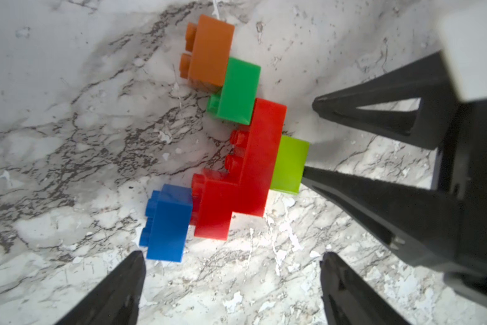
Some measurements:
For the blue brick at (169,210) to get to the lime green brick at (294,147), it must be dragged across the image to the right.
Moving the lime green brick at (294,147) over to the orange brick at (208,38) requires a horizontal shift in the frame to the left.
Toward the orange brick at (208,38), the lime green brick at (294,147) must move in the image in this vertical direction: up.
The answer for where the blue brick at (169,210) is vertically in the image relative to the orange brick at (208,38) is down.
